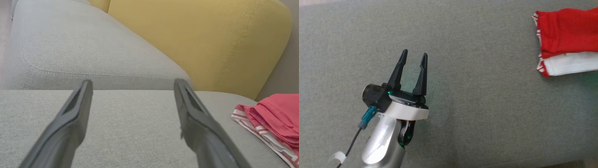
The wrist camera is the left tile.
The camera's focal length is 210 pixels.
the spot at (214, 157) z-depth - 6.9 cm
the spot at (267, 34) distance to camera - 70.2 cm
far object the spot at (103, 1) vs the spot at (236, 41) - the spot at (103, 1)
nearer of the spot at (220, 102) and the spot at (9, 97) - the spot at (9, 97)
